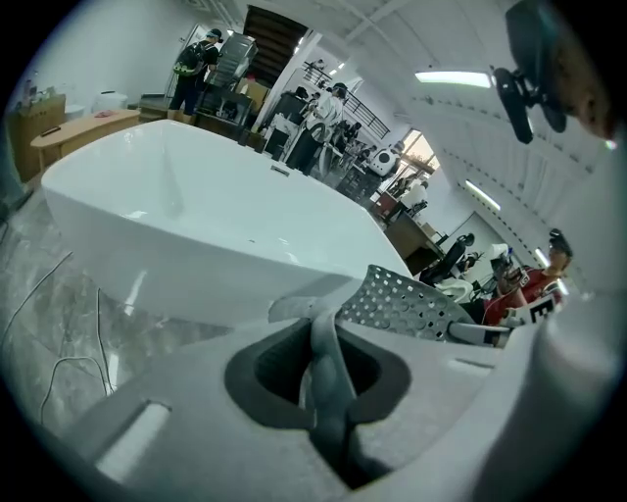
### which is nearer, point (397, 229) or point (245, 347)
point (245, 347)

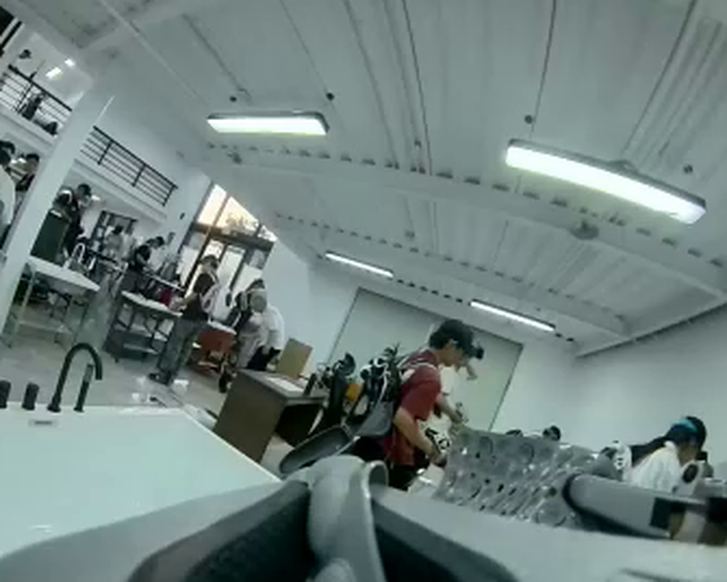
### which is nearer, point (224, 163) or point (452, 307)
point (224, 163)

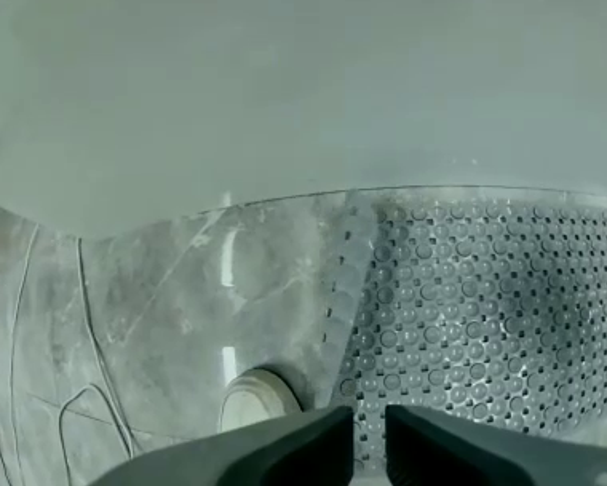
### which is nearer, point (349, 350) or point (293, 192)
point (349, 350)

